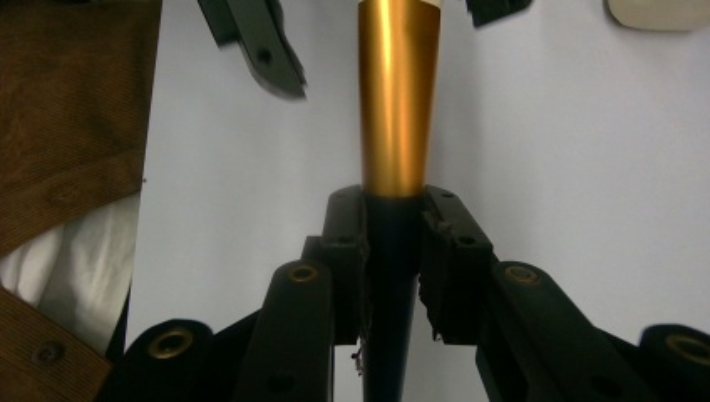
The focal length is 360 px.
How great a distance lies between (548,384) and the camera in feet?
0.156

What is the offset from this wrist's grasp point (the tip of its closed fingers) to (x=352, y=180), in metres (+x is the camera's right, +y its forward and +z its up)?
(-0.010, 0.115, 0.022)

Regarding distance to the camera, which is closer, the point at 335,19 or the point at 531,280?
the point at 531,280

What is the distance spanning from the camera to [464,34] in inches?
9.66

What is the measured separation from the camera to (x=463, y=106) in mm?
239

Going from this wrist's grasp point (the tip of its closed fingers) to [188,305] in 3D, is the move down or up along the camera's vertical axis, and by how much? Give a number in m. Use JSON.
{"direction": "down", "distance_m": 0.052}

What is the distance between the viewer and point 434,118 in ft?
0.775

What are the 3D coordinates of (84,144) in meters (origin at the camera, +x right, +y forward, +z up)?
(-0.170, 0.228, 0.036)

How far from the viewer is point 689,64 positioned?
0.847 ft

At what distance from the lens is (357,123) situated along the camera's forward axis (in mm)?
231

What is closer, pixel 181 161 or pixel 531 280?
pixel 531 280

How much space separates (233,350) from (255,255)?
15.9 centimetres

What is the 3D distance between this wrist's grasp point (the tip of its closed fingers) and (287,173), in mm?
125

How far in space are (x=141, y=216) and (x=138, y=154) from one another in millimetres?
55

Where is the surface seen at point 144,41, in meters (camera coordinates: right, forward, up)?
(-0.158, 0.272, 0.122)

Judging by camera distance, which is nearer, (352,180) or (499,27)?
(352,180)

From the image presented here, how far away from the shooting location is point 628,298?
23.4cm

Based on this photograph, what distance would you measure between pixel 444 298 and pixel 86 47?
0.299 metres

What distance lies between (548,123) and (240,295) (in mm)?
227

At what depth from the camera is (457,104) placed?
0.239m

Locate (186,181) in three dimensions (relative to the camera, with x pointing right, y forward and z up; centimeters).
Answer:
(-10.1, 21.9, 1.2)

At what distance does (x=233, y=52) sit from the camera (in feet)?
0.755

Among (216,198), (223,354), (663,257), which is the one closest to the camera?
(223,354)

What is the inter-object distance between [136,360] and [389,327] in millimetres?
58

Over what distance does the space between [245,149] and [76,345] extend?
0.512ft

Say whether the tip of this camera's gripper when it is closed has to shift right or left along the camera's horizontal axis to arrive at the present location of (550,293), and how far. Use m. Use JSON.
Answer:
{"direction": "right", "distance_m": 0.026}

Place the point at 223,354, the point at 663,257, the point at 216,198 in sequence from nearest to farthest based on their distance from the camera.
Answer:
the point at 223,354
the point at 216,198
the point at 663,257
